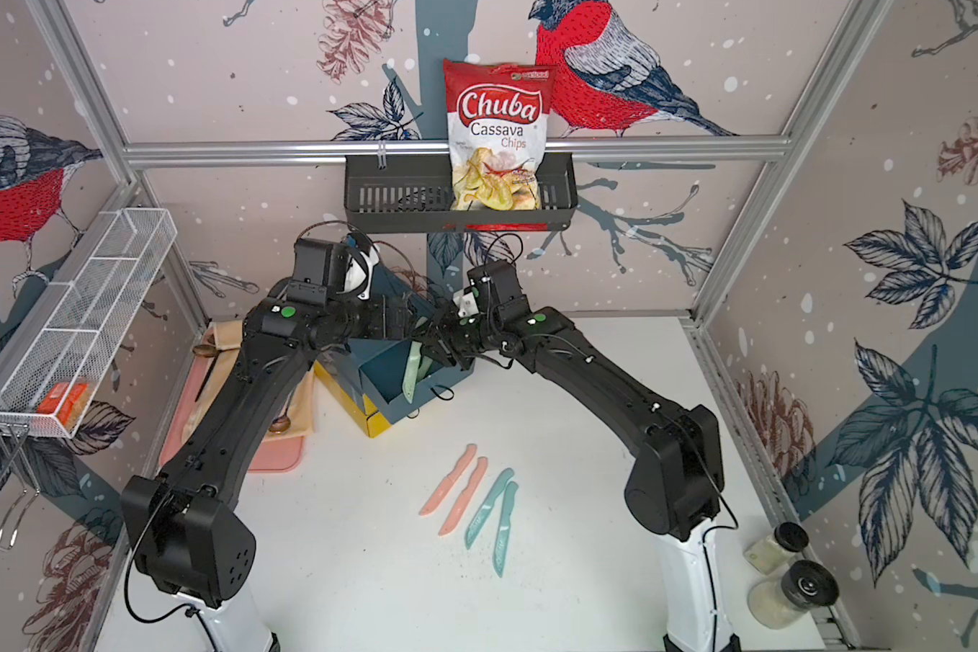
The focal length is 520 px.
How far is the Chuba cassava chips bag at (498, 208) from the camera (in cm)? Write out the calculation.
Actual size ≈ 14.8 cm
Endpoints: (454, 207), (541, 210)
Size in the image = √((541 − 454)² + (210 − 207)²) = 87 px
Depth = focal length × actual size / size in the image = 520 × 14.8 / 87 = 88.5 cm
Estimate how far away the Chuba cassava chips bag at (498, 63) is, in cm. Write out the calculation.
Actual size ≈ 18.1 cm
Endpoints: (443, 60), (554, 66)
Size in the image = √((554 − 443)² + (66 − 60)²) = 111 px
Depth = focal length × actual size / size in the image = 520 × 18.1 / 111 = 84.8 cm
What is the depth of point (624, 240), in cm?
115.6
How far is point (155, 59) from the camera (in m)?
0.852
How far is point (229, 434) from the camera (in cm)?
48.9
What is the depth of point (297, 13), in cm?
81.2
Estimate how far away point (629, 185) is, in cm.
106.0
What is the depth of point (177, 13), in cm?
79.8
